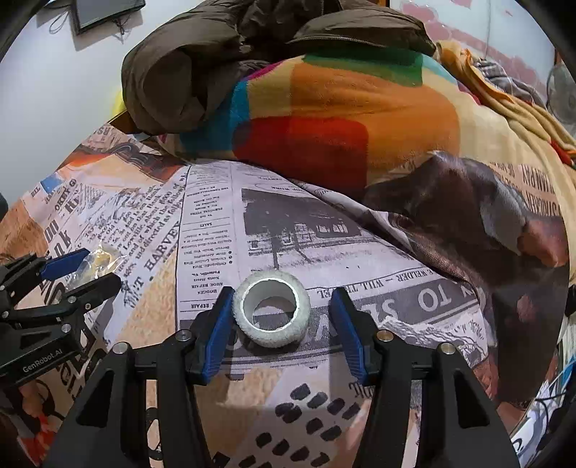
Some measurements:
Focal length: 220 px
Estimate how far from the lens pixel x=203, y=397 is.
9.6 cm

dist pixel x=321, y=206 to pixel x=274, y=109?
13.4 cm

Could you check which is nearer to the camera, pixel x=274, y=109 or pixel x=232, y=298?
Pixel x=232, y=298

